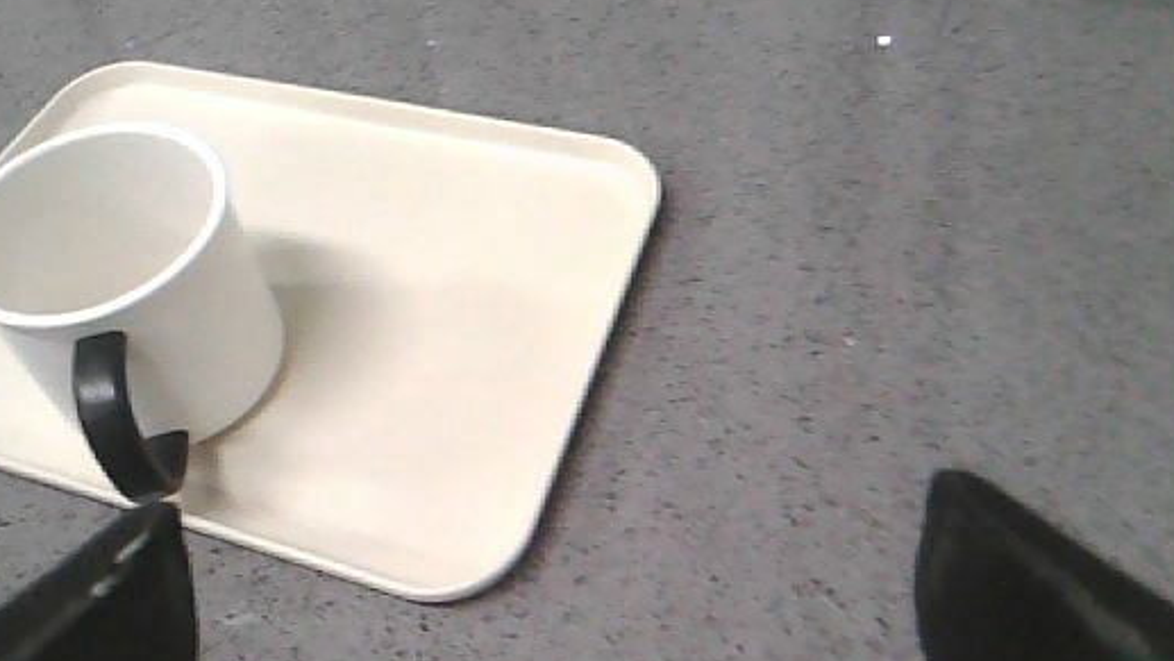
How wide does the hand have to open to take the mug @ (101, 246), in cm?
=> 8.5 cm
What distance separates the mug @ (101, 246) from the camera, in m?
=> 0.430 m
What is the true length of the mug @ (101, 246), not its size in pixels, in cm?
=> 11.9 cm
